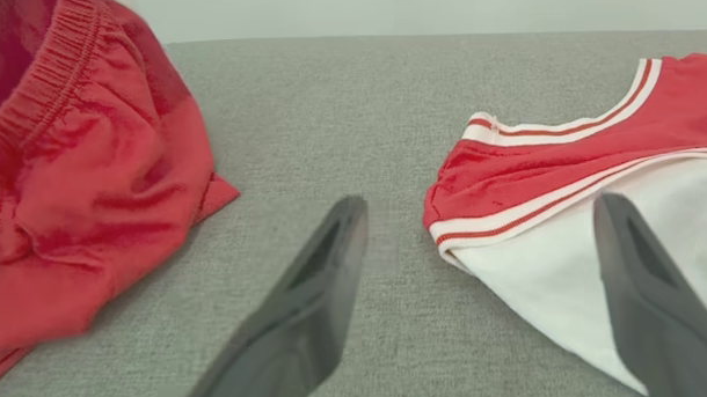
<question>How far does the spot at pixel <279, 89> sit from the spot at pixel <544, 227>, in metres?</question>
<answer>about 0.249 m</answer>
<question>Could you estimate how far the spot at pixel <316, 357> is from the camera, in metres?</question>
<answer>about 0.088 m</answer>
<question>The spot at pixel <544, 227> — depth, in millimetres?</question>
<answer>about 212 mm</answer>
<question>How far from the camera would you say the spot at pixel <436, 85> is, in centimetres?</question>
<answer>about 38.2 cm</answer>
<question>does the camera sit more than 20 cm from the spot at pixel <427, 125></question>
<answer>yep</answer>
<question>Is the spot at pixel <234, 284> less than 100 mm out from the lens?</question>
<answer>nope</answer>
